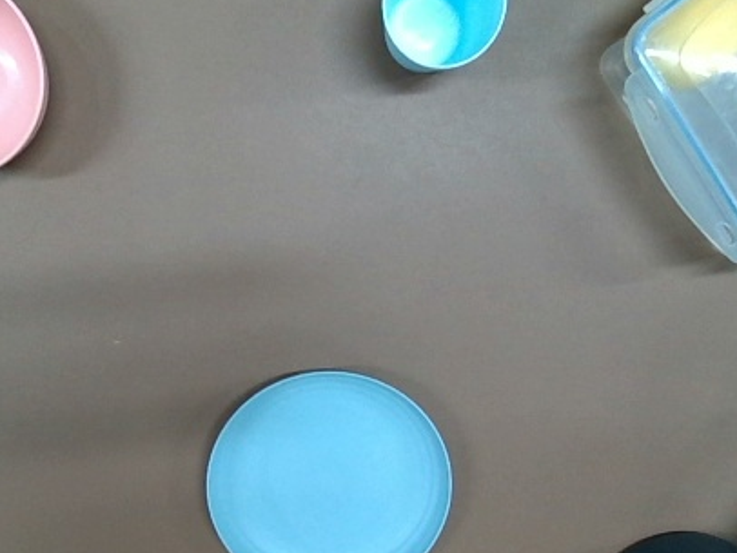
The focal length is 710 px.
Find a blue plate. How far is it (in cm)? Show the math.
Location: (327, 465)
Endpoints: (207, 485), (451, 485)
Size in the image = 451 - 207 = 244 px
True size ≈ 19.9 cm
Distance from the camera = focal length × true size / size in the image = 710 × 19.9 / 244 = 57.9 cm
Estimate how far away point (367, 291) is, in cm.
55.2
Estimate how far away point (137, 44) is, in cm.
50.8
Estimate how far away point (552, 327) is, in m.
0.558
